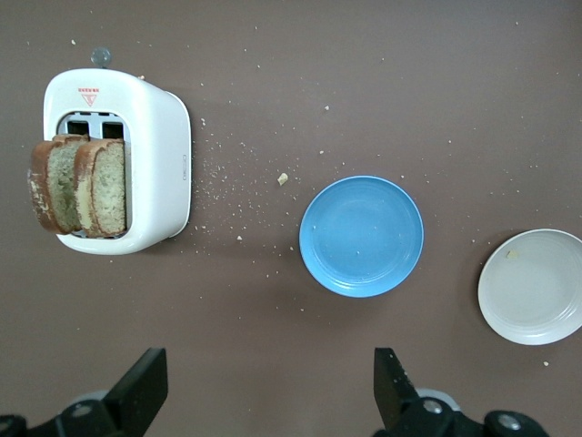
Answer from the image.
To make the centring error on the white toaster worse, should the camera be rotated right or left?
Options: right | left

right

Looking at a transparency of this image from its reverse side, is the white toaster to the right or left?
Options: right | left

right

